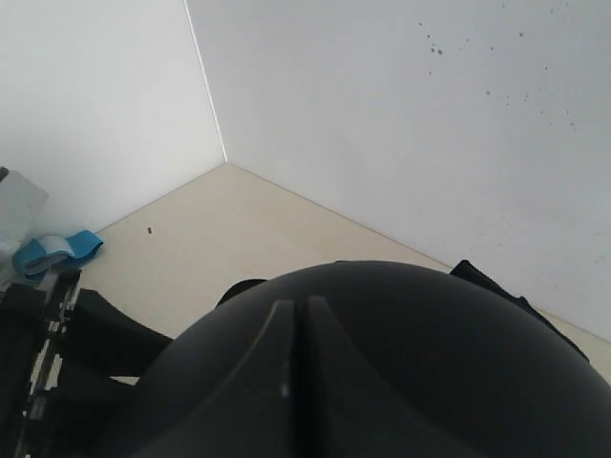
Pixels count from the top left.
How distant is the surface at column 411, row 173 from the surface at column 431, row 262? ~138 millimetres
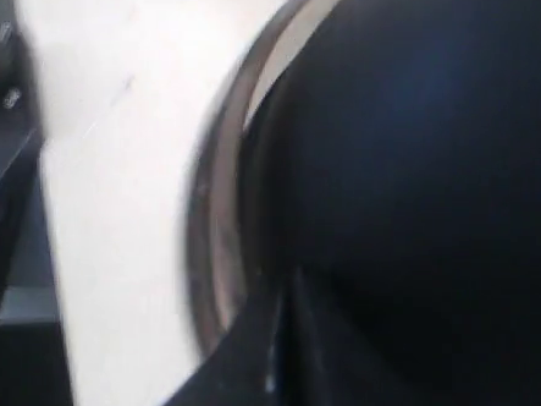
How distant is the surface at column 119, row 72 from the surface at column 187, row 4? ~94 millimetres
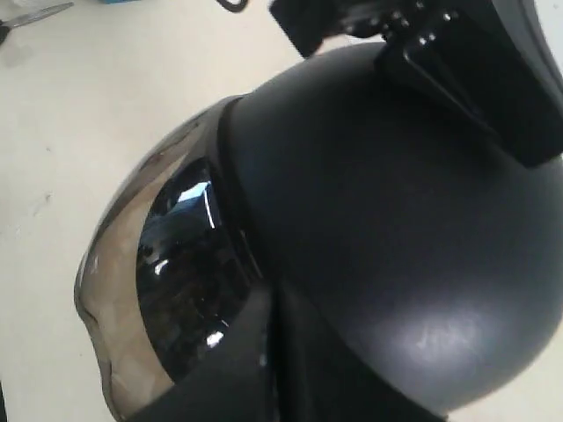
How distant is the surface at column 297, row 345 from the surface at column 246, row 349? ~10 millimetres
